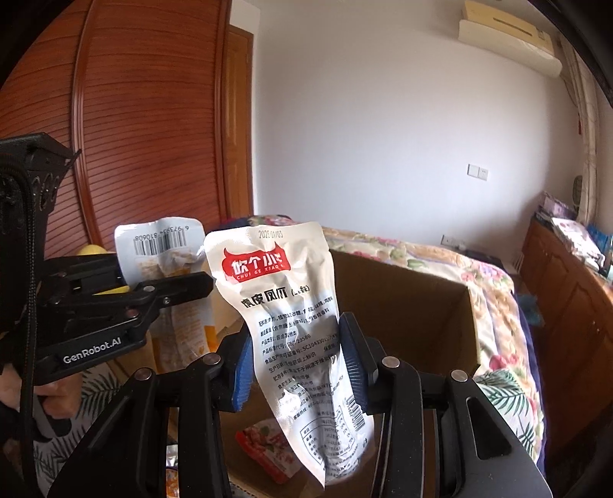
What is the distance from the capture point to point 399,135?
1465mm

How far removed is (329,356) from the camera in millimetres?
104

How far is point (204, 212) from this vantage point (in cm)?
107.4

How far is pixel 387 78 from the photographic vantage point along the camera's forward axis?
1.285 m

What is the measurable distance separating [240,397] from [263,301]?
4.5 cm

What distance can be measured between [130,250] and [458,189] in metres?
1.886

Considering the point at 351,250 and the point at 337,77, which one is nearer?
the point at 351,250

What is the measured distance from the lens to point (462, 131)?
1219mm

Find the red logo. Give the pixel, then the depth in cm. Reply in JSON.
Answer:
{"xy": [256, 264], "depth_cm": 10.8}

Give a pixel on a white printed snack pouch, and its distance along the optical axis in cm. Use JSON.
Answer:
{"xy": [291, 306], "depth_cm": 10.6}

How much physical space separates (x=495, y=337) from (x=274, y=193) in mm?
2049

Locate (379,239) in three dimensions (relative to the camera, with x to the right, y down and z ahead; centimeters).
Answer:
(39.8, -7.3, 114.3)

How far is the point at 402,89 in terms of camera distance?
1.280 m

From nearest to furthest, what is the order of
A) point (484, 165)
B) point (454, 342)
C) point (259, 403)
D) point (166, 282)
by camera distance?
1. point (166, 282)
2. point (454, 342)
3. point (259, 403)
4. point (484, 165)

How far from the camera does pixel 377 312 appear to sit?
0.264m

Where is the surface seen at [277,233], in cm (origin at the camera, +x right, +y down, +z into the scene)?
(-1.2, -1.0, 11.8)

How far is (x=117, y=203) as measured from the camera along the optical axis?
64.4 cm

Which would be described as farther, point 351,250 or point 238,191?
point 238,191

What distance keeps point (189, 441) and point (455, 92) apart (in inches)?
76.73
